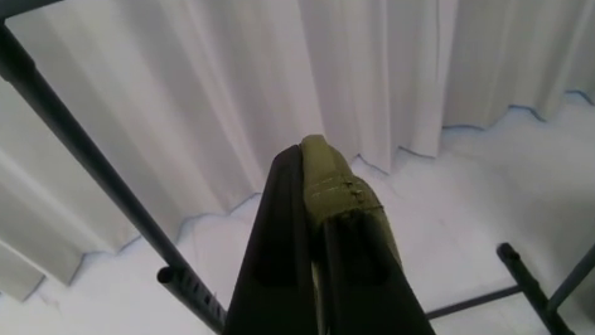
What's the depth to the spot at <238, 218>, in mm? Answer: About 1461 millimeters from the camera.
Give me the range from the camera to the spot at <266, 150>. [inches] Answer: Looks like 50.0 inches.
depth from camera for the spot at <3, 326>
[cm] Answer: It's roughly 133.0 centimeters from the lens.
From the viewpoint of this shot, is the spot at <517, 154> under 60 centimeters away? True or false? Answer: False
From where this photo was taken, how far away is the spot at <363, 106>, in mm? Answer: About 1283 millimeters from the camera.
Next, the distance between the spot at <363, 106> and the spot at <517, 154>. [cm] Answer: My estimate is 58.8 centimeters.
